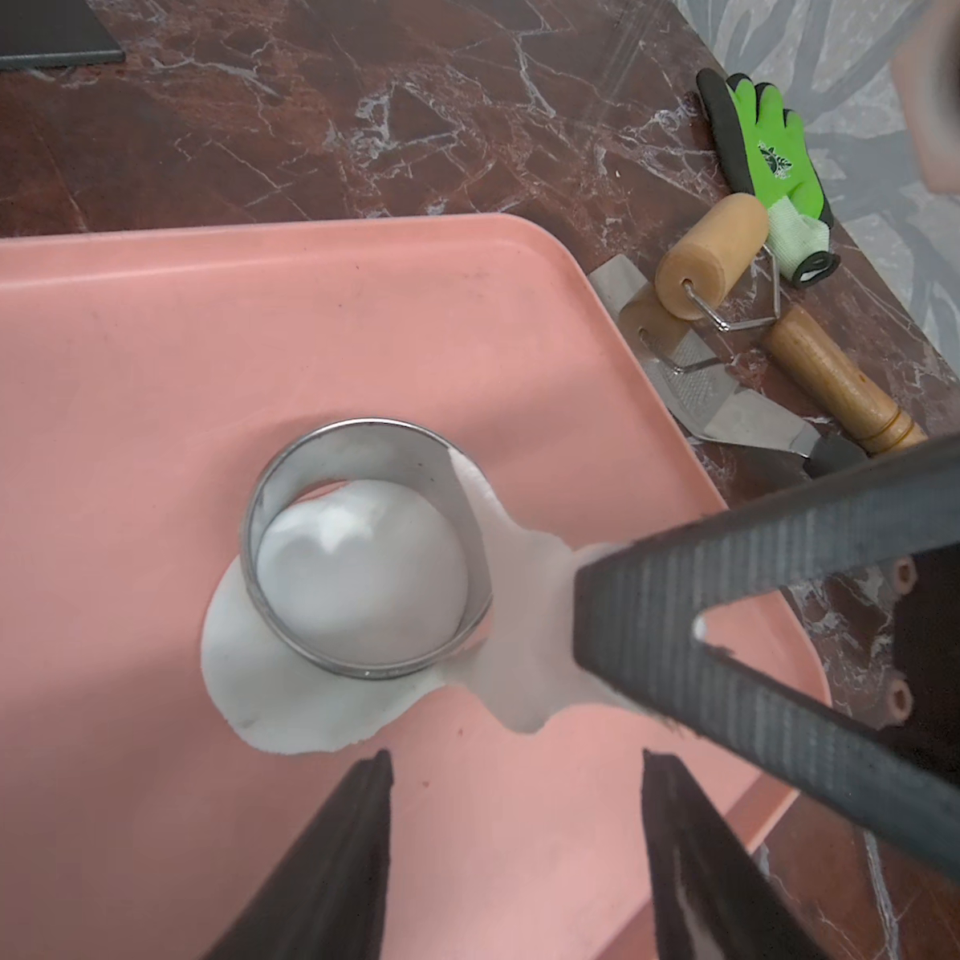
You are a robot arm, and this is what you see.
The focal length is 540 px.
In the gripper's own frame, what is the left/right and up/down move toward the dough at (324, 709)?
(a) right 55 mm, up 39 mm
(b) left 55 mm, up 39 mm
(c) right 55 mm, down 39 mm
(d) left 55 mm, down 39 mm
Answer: (d) left 55 mm, down 39 mm
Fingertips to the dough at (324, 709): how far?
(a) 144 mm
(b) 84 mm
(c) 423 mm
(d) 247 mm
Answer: (b) 84 mm
